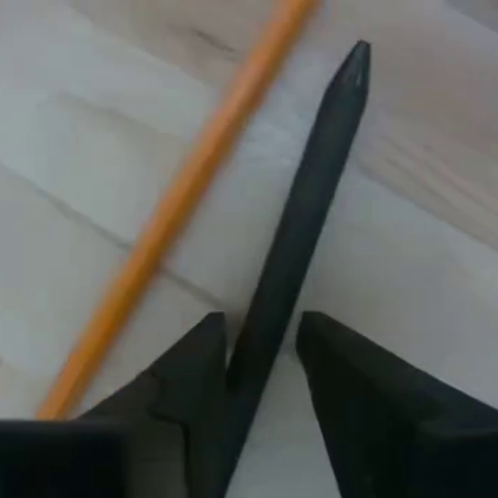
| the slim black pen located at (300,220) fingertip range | 3.0 centimeters |
